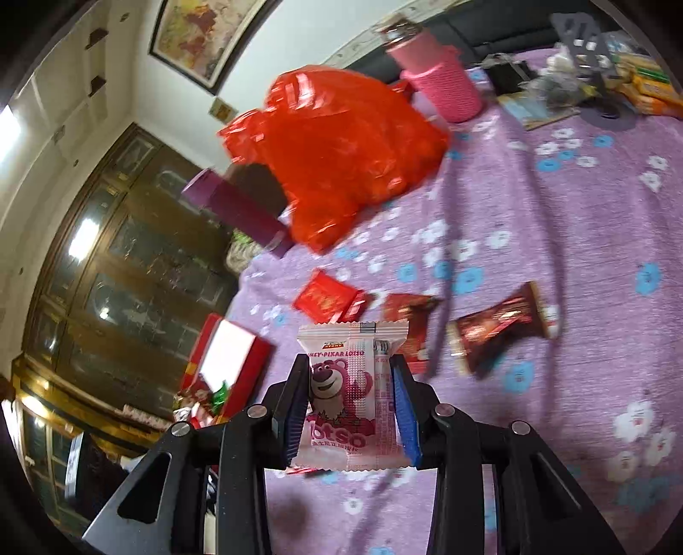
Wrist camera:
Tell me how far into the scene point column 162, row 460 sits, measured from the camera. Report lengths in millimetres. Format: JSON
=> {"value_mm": 51}
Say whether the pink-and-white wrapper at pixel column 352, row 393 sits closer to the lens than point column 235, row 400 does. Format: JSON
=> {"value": true}
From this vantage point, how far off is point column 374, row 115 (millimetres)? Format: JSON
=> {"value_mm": 248}
